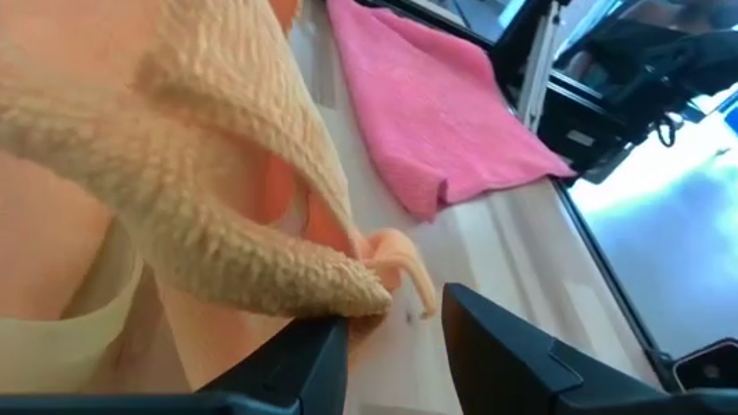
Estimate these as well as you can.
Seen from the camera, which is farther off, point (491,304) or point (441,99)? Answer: point (441,99)
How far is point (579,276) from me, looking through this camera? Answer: 0.347 metres
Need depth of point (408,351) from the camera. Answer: 0.221 metres
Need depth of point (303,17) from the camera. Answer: 0.437 metres
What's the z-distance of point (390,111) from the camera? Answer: 0.365 metres
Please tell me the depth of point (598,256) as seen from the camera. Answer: 0.385 metres
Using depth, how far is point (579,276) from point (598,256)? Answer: 0.052 metres
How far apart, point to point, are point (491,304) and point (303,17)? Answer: 0.409 metres
